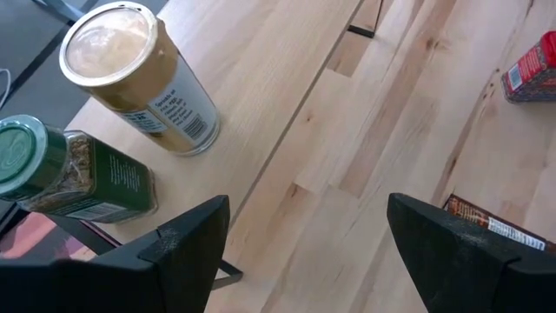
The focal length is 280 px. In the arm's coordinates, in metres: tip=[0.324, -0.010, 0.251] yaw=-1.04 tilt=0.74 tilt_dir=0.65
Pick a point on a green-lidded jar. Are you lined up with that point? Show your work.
Green-lidded jar: pixel (61, 169)
Spot straight below the gripper: (311, 253)
Error right in the picture: about -0.130 m
Error up in the picture: about 0.027 m
Picture right, in the arm's axes = (cos(yaw), sin(yaw)) = (cos(-1.04), sin(-1.04)) = (0.506, -0.862)
Picture up, in the arm's axes = (-sin(yaw), cos(yaw)) = (0.862, 0.506)
Move = error right * picture right + error up * picture up = -0.130 * (0.506, -0.862) + 0.027 * (0.862, 0.506) = (-0.043, 0.126) m
Target = tip + move = (0.324, -0.010) + (-0.043, 0.126) = (0.281, 0.116) m
Length of the move = sqrt((-0.043)^2 + 0.126^2) = 0.133 m
Lined up (within 0.02 m)? 0.133 >= 0.02, so no
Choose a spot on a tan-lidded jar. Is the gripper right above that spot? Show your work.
Tan-lidded jar: pixel (139, 78)
Spot straight below the gripper: (311, 253)
Error right in the picture: about -0.087 m
Error up in the picture: about 0.072 m
Picture right, in the arm's axes = (cos(yaw), sin(yaw)) = (cos(-1.04), sin(-1.04)) = (0.506, -0.862)
Picture up, in the arm's axes = (-sin(yaw), cos(yaw)) = (0.862, 0.506)
Move = error right * picture right + error up * picture up = -0.087 * (0.506, -0.862) + 0.072 * (0.862, 0.506) = (0.018, 0.111) m
Target = tip + move = (0.324, -0.010) + (0.018, 0.111) = (0.342, 0.101) m
Length of the move = sqrt(0.018^2 + 0.111^2) = 0.112 m
Lined up (within 0.02 m)? 0.112 >= 0.02, so no
